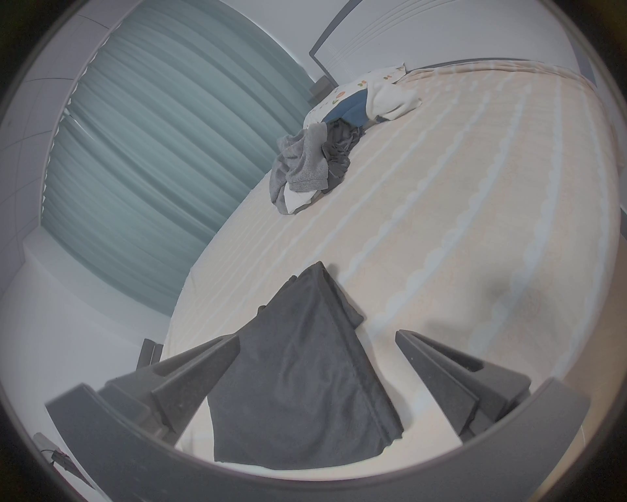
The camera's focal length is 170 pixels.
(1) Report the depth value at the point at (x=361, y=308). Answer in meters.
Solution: approx. 0.17 meters
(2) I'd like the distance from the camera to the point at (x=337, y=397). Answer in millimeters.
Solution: approx. 124 millimeters
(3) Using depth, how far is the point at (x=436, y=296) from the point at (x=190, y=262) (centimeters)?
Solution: approx. 213 centimeters
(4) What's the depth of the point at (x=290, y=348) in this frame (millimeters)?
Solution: approx. 188 millimeters
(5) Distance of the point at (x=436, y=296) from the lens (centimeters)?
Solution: approx. 13 centimeters
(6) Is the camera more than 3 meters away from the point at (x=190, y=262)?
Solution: no
